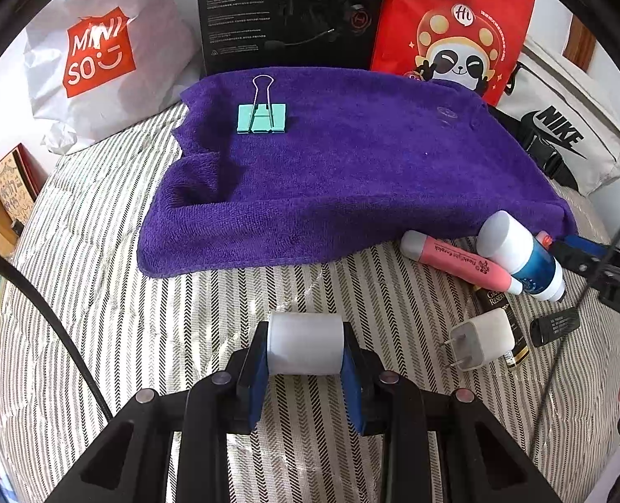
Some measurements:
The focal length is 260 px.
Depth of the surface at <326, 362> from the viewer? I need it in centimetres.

About 9.6 centimetres from the camera.

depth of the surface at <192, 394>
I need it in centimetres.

The camera is 6.5 centimetres from the surface at <192, 394>.

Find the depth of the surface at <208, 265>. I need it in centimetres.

Maybe 13.6 centimetres.

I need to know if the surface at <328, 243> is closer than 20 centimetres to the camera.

Yep

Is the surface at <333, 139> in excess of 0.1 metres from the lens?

Yep

